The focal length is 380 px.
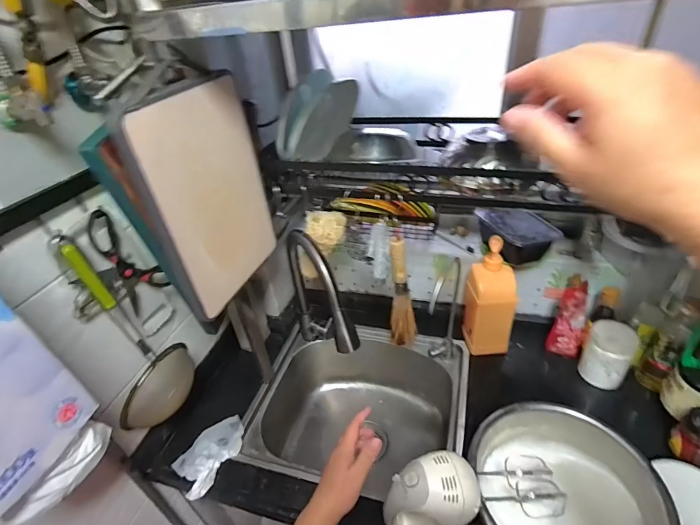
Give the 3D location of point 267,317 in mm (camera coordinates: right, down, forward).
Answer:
(-214, 144, 994)

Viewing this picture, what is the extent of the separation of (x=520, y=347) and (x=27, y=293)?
98.3cm

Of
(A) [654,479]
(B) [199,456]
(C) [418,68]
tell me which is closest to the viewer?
(A) [654,479]

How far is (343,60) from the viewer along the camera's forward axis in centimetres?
90.4

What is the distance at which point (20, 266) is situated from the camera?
51.9cm

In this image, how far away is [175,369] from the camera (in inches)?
28.90

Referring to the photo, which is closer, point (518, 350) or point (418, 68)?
point (418, 68)

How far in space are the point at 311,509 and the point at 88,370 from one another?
1.427 ft

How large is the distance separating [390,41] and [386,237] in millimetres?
472

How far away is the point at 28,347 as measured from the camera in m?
0.45

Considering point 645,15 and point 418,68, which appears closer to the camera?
point 645,15

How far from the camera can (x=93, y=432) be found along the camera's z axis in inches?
21.04

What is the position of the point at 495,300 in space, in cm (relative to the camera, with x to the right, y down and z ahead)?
(30.3, 8.1, 80.1)

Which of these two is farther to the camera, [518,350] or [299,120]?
[518,350]

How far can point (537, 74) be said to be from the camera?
22.7 cm

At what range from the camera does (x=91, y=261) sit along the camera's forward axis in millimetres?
600

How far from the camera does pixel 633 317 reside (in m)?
0.82

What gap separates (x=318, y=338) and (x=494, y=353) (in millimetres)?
433

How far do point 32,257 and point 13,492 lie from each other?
294 mm

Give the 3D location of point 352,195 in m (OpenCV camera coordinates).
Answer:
(0.004, -0.118, 0.677)

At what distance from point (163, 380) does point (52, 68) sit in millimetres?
530

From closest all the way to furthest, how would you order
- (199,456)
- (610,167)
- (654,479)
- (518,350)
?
1. (610,167)
2. (654,479)
3. (199,456)
4. (518,350)

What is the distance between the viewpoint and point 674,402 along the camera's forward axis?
720 millimetres
